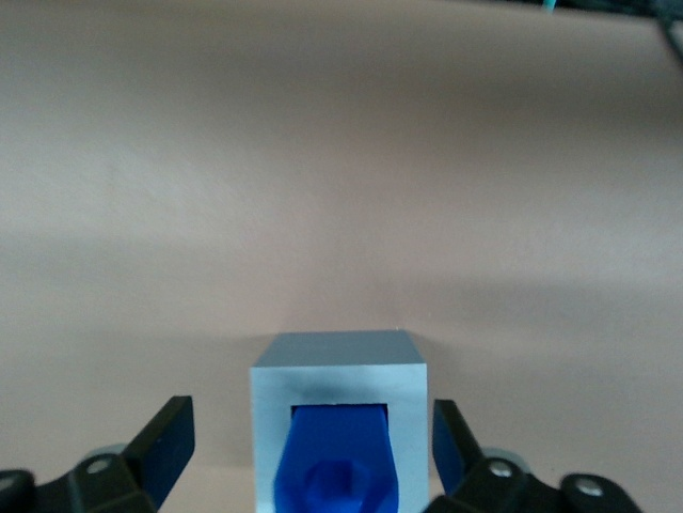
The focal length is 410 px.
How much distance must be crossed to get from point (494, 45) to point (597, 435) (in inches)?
11.25

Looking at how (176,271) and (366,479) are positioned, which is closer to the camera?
(366,479)

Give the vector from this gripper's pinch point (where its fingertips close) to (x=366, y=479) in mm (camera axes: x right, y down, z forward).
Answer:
(17, 32, 2)

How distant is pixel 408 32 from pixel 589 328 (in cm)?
24.4

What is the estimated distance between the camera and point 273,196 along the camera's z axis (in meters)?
0.287

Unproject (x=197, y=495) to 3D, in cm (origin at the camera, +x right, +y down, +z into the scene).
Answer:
(-10.6, 17.1, 29.2)

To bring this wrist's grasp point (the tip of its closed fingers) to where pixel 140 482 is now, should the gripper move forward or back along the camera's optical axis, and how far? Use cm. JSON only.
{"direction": "back", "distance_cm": 5.3}

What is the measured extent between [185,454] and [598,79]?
0.333m

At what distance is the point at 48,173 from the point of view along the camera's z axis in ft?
0.936

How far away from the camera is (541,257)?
0.946ft

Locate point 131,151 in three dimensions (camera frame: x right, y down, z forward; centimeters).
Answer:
(-15.0, -7.4, 28.5)

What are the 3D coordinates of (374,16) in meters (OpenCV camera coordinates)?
(0.019, -0.167, 0.283)

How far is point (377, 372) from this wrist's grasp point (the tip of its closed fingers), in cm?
6.6

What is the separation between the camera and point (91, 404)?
0.953 feet

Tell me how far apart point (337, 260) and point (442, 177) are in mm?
93

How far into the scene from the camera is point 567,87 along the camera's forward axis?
11.22 inches

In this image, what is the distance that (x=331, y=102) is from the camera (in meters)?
0.285

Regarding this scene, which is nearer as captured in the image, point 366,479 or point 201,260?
point 366,479

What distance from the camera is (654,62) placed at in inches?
11.21

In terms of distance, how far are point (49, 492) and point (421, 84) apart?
11.20 inches

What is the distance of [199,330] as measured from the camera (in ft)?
0.949

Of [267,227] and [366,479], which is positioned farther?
[267,227]

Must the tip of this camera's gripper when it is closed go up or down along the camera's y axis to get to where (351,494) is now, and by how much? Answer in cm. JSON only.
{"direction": "down", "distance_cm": 3.7}

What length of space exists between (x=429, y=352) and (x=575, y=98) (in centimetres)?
20.5

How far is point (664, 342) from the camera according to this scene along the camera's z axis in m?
0.290
